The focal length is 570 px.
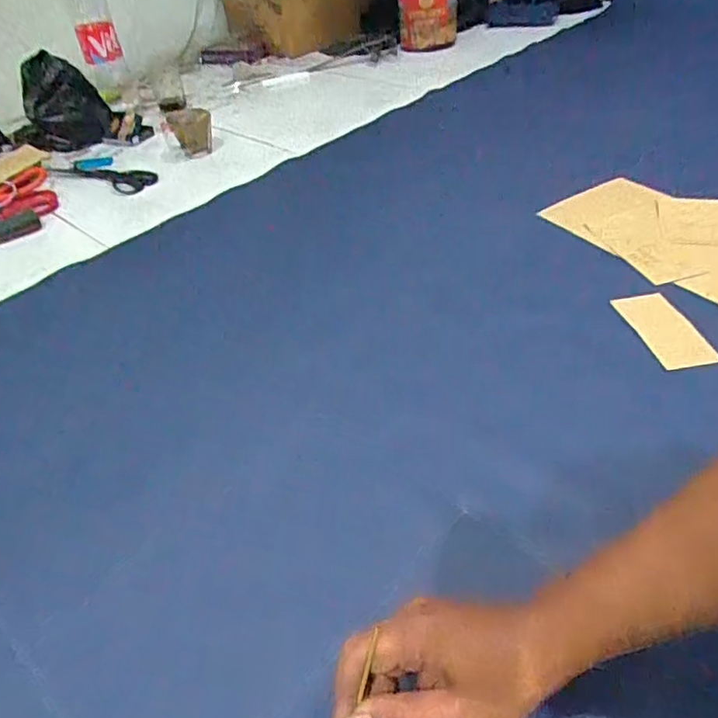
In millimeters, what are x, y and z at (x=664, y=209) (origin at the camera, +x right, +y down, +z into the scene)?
(416, -204, 780)

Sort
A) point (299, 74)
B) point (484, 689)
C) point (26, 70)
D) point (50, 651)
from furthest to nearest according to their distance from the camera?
point (299, 74), point (26, 70), point (50, 651), point (484, 689)

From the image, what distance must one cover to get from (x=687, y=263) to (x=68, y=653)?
744mm

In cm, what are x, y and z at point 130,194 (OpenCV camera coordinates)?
(-37.3, -26.9, 93.2)

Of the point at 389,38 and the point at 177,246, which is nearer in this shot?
the point at 177,246

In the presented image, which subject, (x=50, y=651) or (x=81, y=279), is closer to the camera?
(x=50, y=651)

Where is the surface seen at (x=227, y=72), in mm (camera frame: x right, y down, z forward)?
(-323, -705, 1403)

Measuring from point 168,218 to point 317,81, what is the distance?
25.72 inches

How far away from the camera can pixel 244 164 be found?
40.93 inches

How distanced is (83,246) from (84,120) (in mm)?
373

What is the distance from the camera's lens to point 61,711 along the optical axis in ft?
1.247

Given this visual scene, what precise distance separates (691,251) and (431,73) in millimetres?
923

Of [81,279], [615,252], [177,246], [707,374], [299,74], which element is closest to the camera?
[707,374]

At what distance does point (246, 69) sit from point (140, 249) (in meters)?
0.750

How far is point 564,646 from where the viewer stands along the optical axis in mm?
318

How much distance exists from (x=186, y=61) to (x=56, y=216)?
2.467 ft

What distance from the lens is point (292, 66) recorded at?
140.6 centimetres

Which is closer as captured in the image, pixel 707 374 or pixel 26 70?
pixel 707 374

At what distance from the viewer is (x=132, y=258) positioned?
0.858 metres

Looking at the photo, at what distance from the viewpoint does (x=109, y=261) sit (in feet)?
2.749

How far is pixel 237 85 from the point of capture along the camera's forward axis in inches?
52.23

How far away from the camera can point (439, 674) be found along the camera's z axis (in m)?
0.317

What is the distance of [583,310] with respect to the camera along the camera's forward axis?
667mm
